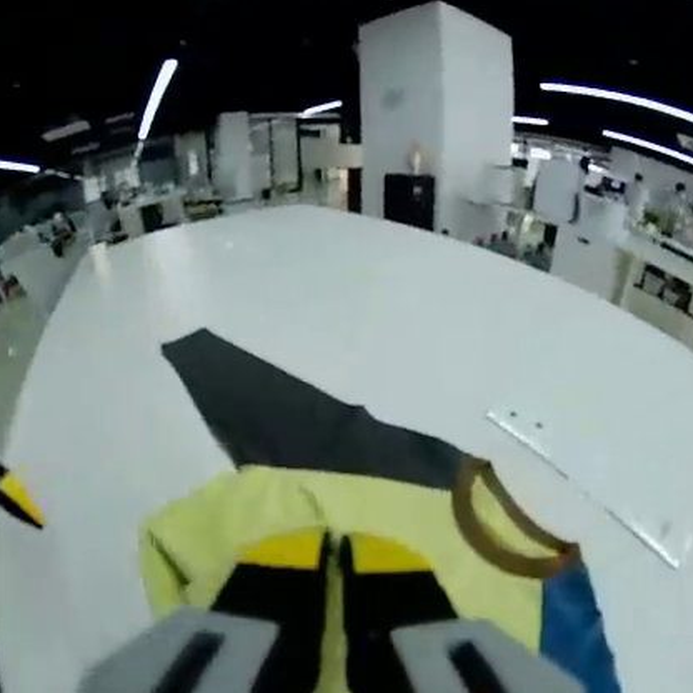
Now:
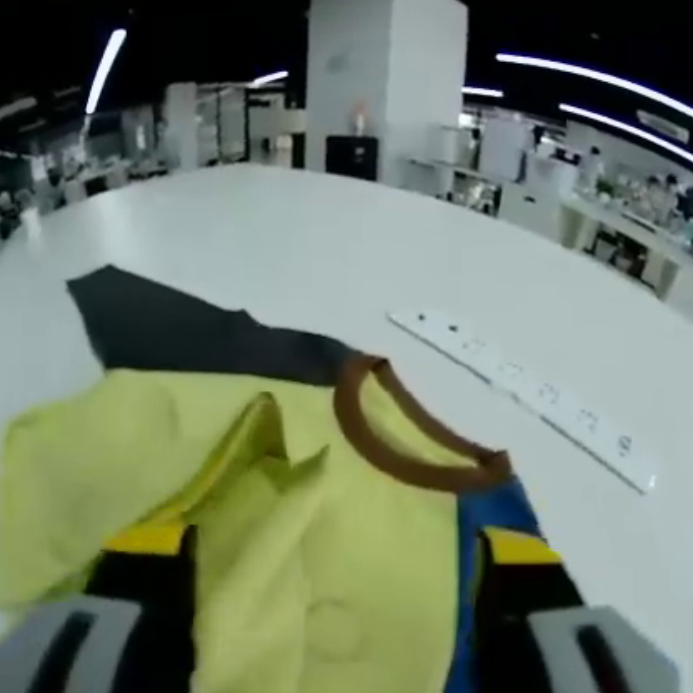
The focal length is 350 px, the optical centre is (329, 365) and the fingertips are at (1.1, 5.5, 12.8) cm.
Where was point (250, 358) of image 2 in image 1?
[376, 459]
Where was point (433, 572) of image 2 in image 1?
[523, 639]
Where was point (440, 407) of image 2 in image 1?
[530, 505]
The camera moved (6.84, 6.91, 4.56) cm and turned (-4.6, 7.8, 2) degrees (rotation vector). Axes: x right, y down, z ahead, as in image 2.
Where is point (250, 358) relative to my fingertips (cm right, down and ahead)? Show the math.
Same point in image 1: (376, 459)
Lens distortion: small
Without the rotation = (376, 459) rotated by (4.6, -7.8, -2) degrees = (330, 428)
Shift in x = 330 - 250 = 80 px
Pixels from centre = 330 - 329 = 1 px
Depth = (focal length * move right - pixels from centre * move ahead) / shift = (350 * 6.84 - 1 * 4.56) / 80 = (2394 - 4.56) / 80 = 2389.44 / 80 = 29.9 cm
Right of the camera: about -6.9 cm
Down from the camera: about -0.6 cm
Offset = (right, down, depth) - fingertips = (-6.9, -0.6, 29.9) - (1.1, 5.5, 12.8) = (-8.0, -6.1, 17.1) cm
Between the fingers? no
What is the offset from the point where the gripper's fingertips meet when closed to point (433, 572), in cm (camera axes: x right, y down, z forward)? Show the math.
Same point in image 1: (523, 639)
Lens distortion: too large to triangulate
Estimated depth: about 15.4 cm
Right of the camera: about 5.4 cm
Down from the camera: about 10.8 cm
Offset = (right, down, depth) - fingertips = (5.4, 10.8, 15.4) - (1.1, 5.5, 12.8) = (4.3, 5.3, 2.6) cm
Between the fingers? no
